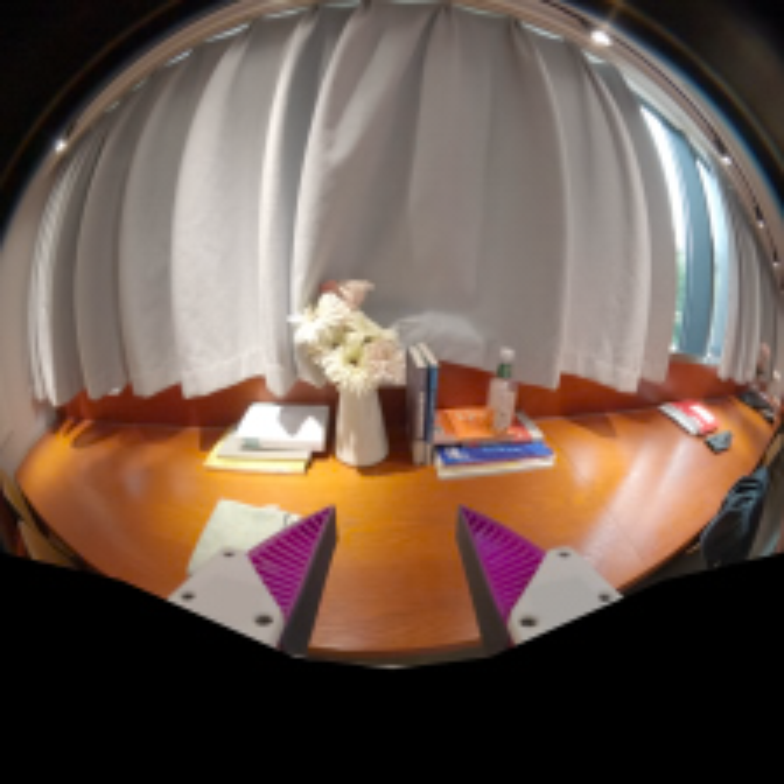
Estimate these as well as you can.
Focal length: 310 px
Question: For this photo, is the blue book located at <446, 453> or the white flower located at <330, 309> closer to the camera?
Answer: The white flower

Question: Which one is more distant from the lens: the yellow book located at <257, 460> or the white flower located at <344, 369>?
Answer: The yellow book

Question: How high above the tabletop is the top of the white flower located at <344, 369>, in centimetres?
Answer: 28.0 cm

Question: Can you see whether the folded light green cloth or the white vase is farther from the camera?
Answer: The white vase

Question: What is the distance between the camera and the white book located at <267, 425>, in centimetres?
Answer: 72.3 cm

